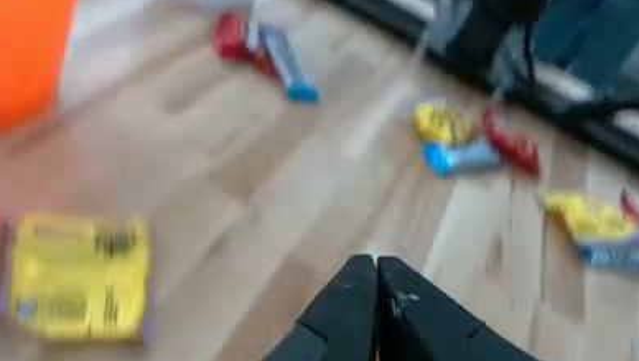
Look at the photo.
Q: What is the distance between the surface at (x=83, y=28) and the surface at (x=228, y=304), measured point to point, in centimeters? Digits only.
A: 29.3
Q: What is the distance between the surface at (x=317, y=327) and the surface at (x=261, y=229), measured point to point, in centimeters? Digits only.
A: 29.5
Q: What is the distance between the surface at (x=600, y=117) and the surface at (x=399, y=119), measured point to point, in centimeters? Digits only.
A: 26.6
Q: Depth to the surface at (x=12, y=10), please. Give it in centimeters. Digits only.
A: 29.1
